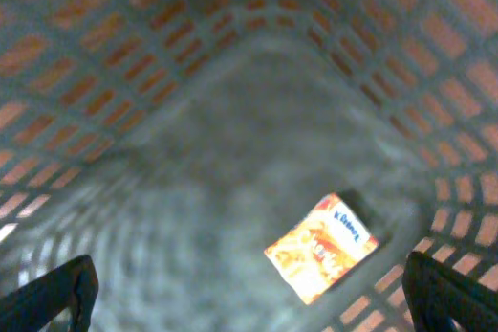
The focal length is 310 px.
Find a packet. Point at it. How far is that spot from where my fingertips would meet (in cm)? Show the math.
Where the fingertips would meet: pixel (249, 270), depth ≈ 9.5 cm
Packet: pixel (329, 242), depth ≈ 24.0 cm
Ahead = object depth - fingertip depth = 24.0 - 9.5 = 14.5 cm
Right of the fingertips ≈ 6.0 cm
Down from the fingertips ≈ 3.0 cm
Straight-line distance = √(ahead² + right² + down²) = √(14.5² + 6.0² + 3.0²) = 16.0 cm
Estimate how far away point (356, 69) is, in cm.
24.6
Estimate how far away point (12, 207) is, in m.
0.237
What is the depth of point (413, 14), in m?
0.167
